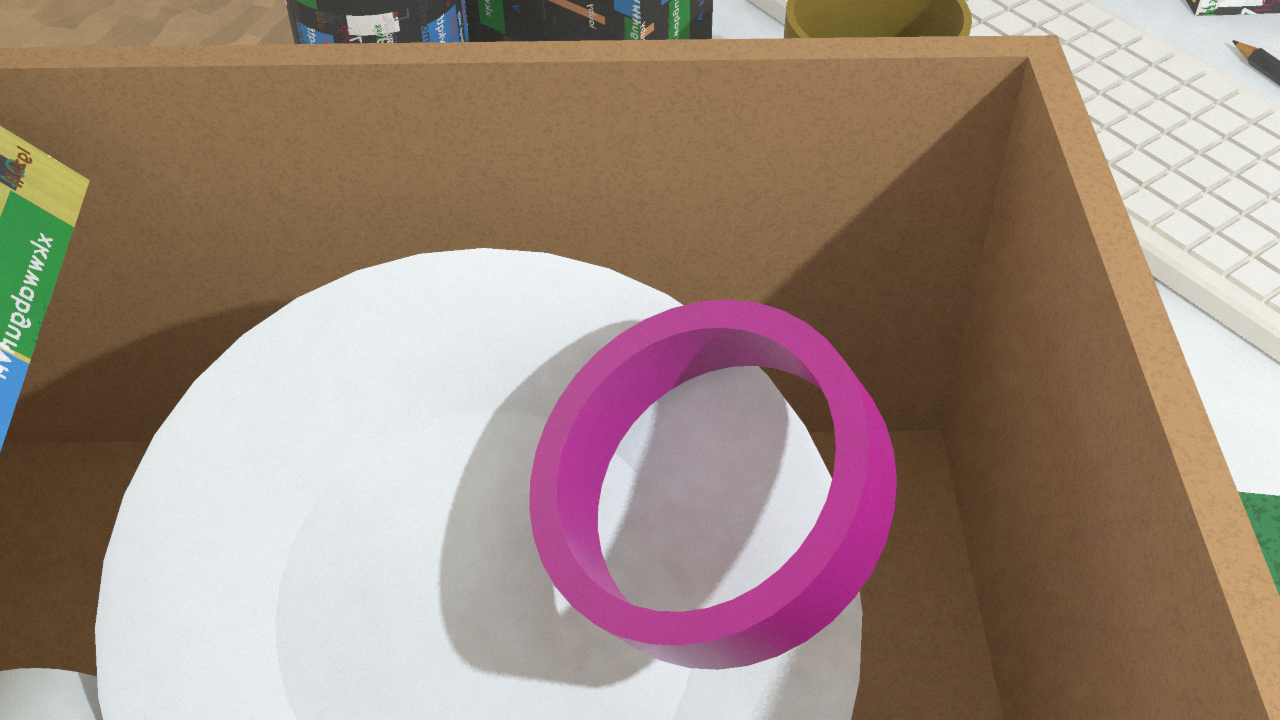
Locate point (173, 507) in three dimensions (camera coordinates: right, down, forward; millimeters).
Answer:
(-128, 40, 379)

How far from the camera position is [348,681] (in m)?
0.386

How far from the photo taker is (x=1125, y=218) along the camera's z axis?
354 millimetres

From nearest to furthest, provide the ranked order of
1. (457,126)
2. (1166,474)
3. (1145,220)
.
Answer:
1. (1166,474)
2. (457,126)
3. (1145,220)

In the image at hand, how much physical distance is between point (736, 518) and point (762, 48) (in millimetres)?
138

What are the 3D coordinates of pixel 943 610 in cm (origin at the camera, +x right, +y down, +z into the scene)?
(10.3, 8.5, 46.9)

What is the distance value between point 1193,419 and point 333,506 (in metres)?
0.228

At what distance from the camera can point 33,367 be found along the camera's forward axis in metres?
0.493

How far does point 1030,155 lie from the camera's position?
1.324 ft

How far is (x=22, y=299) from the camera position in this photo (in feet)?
1.209

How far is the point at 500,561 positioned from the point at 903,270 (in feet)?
0.561

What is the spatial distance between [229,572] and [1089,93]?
459mm

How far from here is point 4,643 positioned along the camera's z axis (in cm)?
46.2

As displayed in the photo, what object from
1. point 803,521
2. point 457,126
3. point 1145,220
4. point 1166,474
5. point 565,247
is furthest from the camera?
point 1145,220

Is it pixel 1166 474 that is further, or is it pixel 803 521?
pixel 803 521

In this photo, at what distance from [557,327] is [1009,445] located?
0.147 m

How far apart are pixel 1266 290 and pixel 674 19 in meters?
0.274

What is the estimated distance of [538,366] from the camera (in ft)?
1.301

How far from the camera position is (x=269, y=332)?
38.5 cm

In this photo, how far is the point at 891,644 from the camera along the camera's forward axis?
46.0 centimetres

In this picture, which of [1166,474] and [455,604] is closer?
[1166,474]

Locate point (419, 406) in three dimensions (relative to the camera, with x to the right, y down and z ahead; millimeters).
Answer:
(-63, 13, 397)
